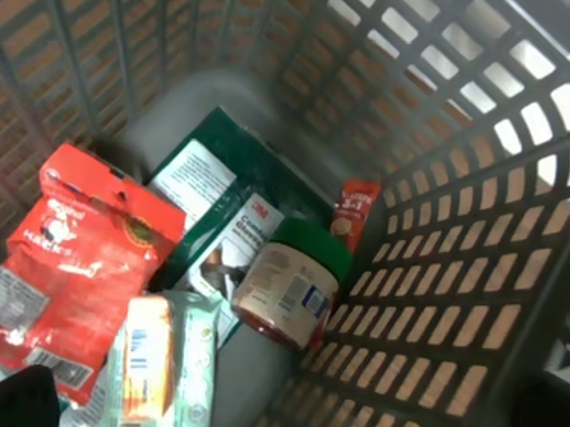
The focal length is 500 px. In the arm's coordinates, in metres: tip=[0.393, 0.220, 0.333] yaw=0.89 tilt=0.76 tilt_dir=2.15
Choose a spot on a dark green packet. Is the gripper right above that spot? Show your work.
Dark green packet: at (209, 187)
Spot straight below the gripper: (174, 362)
Gap right in the picture ≈ 0.025 m
Gap up in the picture ≈ 0.139 m
Picture right, in the arm's axes = (cos(yaw), sin(yaw)) = (cos(0.89), sin(0.89)) = (0.629, 0.777)
Picture up, in the arm's axes = (-sin(yaw), cos(yaw)) = (-0.777, 0.629)
Move = gap right * picture right + gap up * picture up = 0.025 * (0.629, 0.777) + 0.139 * (-0.777, 0.629) = (-0.092, 0.107) m
New position = tip + move = (0.393, 0.220) + (-0.092, 0.107) = (0.301, 0.327) m
Length of the move = sqrt((-0.092)^2 + 0.107^2) = 0.141 m
Lined up (within 0.02 m)? 0.141 >= 0.02, so no
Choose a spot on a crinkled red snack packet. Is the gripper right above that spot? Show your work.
Crinkled red snack packet: at (79, 287)
Spot straight below the gripper: (174, 362)
Gap right in the picture ≈ -0.064 m
Gap up in the picture ≈ 0.049 m
Picture right, in the arm's axes = (cos(yaw), sin(yaw)) = (cos(0.89), sin(0.89)) = (0.629, 0.777)
Picture up, in the arm's axes = (-sin(yaw), cos(yaw)) = (-0.777, 0.629)
Move = gap right * picture right + gap up * picture up = -0.064 * (0.629, 0.777) + 0.049 * (-0.777, 0.629) = (-0.078, -0.019) m
New position = tip + move = (0.393, 0.220) + (-0.078, -0.019) = (0.315, 0.201) m
Length of the move = sqrt((-0.078)^2 + (-0.019)^2) = 0.080 m
Lined up (within 0.02 m)? 0.080 >= 0.02, so no
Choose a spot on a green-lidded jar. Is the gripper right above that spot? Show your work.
Green-lidded jar: at (289, 283)
Spot straight below the gripper: (174, 362)
Gap right in the picture ≈ 0.079 m
Gap up in the picture ≈ 0.055 m
Picture right, in the arm's axes = (cos(yaw), sin(yaw)) = (cos(0.89), sin(0.89)) = (0.629, 0.777)
Picture up, in the arm's axes = (-sin(yaw), cos(yaw)) = (-0.777, 0.629)
Move = gap right * picture right + gap up * picture up = 0.079 * (0.629, 0.777) + 0.055 * (-0.777, 0.629) = (0.007, 0.096) m
New position = tip + move = (0.393, 0.220) + (0.007, 0.096) = (0.400, 0.316) m
Length of the move = sqrt(0.007^2 + 0.096^2) = 0.096 m
Lined up (within 0.02 m)? 0.096 >= 0.02, so no
